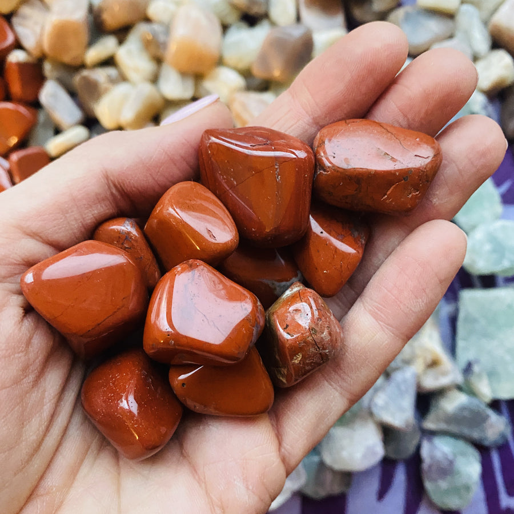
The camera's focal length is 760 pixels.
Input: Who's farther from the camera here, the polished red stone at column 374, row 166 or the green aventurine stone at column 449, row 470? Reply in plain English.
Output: Of the polished red stone at column 374, row 166 and the green aventurine stone at column 449, row 470, the one sitting further away is the green aventurine stone.
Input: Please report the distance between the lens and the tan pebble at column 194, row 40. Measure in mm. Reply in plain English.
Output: The photo places the tan pebble at column 194, row 40 at a depth of 259 millimeters.
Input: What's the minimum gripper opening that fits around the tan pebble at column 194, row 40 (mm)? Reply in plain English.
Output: The real-world width of the tan pebble at column 194, row 40 is close to 18 millimeters.
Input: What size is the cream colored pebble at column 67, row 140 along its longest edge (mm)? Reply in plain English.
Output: At full length, the cream colored pebble at column 67, row 140 measures close to 16 millimeters.
